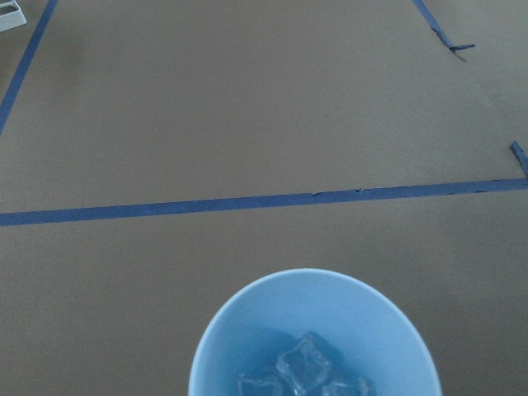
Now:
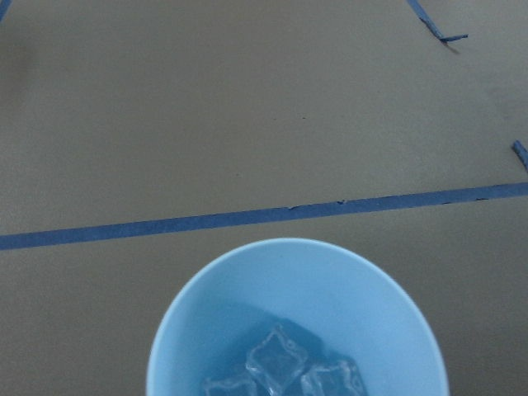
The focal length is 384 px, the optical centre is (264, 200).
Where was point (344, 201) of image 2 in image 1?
[361, 189]
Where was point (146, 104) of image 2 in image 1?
[185, 99]
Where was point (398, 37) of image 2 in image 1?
[411, 45]
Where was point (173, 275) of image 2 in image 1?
[215, 247]
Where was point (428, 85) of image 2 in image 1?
[437, 89]
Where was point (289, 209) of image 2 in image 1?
[313, 194]
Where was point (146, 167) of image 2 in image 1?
[187, 155]
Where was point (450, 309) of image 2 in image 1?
[451, 282]
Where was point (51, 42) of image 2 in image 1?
[96, 40]
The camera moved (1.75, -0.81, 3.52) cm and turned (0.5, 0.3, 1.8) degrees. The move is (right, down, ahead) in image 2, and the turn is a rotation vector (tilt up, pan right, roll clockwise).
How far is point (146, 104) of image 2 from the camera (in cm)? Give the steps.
In image 1: (185, 99)
Lens distortion: small
With the camera's turn undone = (185, 99) rotated by (-0.5, -0.3, -1.8) degrees = (180, 105)
Parallax in x = 180 − 146 = 34 px
Pixels from centre = 180 − 264 = -84 px
Depth = (focal length × move right − pixels from centre × move ahead) / parallax = (384 × 1.75 − (-84) × 3.52) / 34 = (672 − (-295.68)) / 34 = 967.68 / 34 = 28.5 cm
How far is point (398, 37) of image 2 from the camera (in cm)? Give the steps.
In image 1: (411, 45)
Lens distortion: small
With the camera's turn undone = (411, 45) rotated by (-0.5, -0.3, -1.8) degrees = (403, 45)
Parallax in y = 45 − 37 = 8 px, too small to triangulate
Depth ≈ 34.6 cm
